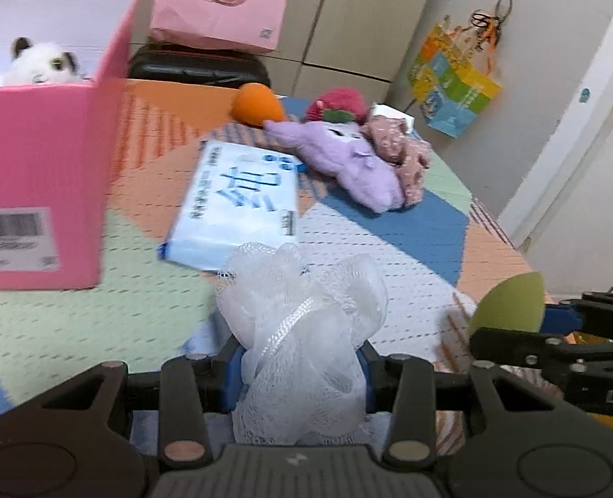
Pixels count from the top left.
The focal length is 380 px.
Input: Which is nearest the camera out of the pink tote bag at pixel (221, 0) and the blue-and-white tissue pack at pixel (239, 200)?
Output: The blue-and-white tissue pack is closest.
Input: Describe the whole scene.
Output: A black gripper holds a gauzy white bundle above a surface covered in a multicoloured patchwork fabric. Beyond it lie a blue-and-white packet and a group of soft toys, with a pink box-like container holding a black-and-white plush on the left. Bags can be seen in the background, including a colourful one hanging at the upper right.
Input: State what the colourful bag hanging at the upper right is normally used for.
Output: It is normally used for carrying things, such as gifts or shopping.
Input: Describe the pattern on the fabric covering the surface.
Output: It has a patchwork pattern of orange, blue, pale green and white sections, some with stripes or small prints.
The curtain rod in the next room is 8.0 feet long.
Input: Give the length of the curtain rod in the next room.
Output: 8.0 feet
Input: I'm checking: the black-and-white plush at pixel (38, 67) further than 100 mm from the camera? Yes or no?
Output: Yes.
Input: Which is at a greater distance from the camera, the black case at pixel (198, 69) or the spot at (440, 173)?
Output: The black case at pixel (198, 69) lies farther out.
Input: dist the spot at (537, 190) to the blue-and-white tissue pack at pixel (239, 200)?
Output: Somewhere around 815 mm.
